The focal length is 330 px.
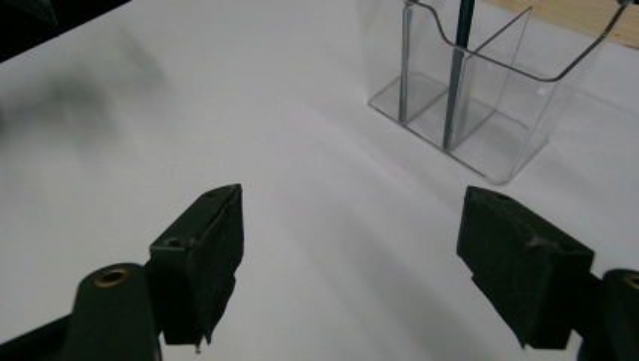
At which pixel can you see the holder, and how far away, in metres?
[483,98], 0.177 metres

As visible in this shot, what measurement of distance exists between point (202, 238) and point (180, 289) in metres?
0.011

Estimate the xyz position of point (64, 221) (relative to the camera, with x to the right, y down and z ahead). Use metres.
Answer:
(-0.214, 0.035, 0.273)

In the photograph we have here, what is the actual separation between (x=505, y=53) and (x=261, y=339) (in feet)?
0.737

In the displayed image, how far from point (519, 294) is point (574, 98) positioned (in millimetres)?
243

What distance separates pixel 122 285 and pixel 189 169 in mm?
230

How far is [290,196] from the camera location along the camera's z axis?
9.48 inches

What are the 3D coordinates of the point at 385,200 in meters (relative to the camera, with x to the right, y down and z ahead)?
(0.045, 0.014, 0.223)

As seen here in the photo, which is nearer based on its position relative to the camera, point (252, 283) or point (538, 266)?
point (538, 266)

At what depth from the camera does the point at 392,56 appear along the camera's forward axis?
0.701ft

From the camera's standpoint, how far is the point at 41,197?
0.294 metres

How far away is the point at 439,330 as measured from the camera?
0.173 meters

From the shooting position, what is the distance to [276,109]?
29.8 cm

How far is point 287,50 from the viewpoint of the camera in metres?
0.346

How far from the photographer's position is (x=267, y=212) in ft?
0.775

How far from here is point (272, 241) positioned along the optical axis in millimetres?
223

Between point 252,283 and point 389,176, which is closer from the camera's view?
point 252,283

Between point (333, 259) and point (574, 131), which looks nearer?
point (333, 259)
